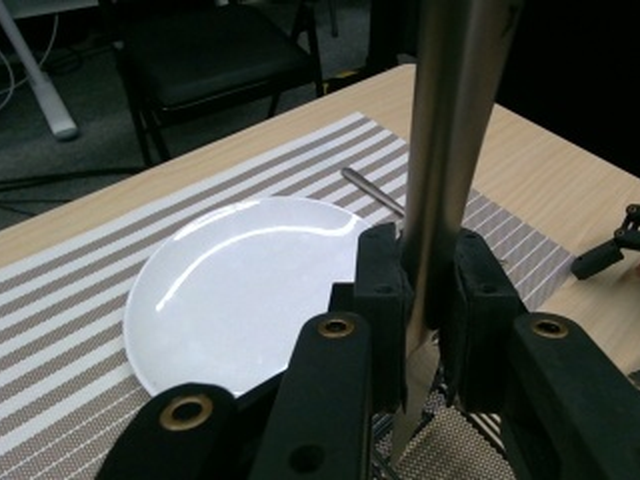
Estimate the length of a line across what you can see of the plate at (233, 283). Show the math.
Real span: about 18.8 cm
Edge pixels: (155, 393), (305, 198)
Span in the image = sqrt((305 - 155)^2 + (393 - 198)^2) = 246 px
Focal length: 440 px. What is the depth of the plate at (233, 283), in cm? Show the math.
Distance from the camera = focal length * real span / span in the image = 440 * 18.8 / 246 = 33.6 cm
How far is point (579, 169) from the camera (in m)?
0.462
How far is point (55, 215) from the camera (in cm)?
37.8
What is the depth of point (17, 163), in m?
1.375
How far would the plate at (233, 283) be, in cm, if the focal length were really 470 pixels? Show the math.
Distance from the camera = focal length * real span / span in the image = 470 * 18.8 / 246 = 35.9 cm
